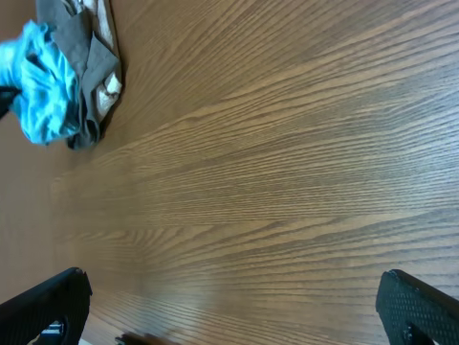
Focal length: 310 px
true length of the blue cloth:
21.2 centimeters
